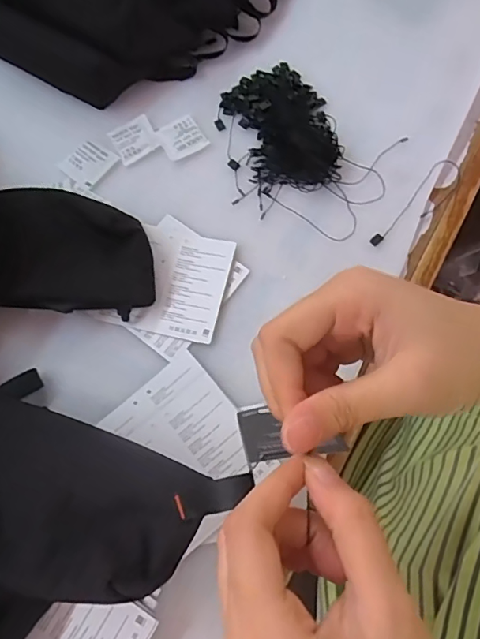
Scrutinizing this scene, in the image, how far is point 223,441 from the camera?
374 mm

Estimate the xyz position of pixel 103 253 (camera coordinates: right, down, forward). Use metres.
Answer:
(-0.105, -0.051, 0.390)

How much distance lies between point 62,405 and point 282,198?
0.813 feet

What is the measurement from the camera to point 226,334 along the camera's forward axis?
1.331 ft

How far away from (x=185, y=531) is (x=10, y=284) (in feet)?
0.744

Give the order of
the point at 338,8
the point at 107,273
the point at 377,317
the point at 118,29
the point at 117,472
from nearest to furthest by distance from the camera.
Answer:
the point at 377,317, the point at 117,472, the point at 107,273, the point at 118,29, the point at 338,8

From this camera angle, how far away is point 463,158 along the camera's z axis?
1.471ft

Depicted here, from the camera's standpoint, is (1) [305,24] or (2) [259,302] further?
(1) [305,24]

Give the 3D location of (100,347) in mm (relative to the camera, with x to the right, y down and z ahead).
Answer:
(-112, 22, 406)

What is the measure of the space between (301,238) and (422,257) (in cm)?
10.3

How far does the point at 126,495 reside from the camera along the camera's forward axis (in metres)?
0.271

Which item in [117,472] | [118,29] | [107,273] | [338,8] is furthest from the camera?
[338,8]

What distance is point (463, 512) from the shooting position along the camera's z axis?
0.299 m

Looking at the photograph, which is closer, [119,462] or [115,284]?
[119,462]

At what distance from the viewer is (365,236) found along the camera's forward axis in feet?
1.397

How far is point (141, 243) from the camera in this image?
0.407 m

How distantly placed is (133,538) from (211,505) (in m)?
0.046

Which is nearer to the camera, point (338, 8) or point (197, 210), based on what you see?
point (197, 210)

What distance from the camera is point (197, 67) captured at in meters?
0.475

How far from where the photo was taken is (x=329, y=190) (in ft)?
1.429

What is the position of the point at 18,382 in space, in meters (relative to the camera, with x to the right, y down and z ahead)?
(-0.166, 0.047, 0.379)

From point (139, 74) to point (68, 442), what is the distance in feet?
1.100

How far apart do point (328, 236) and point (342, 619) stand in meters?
0.311
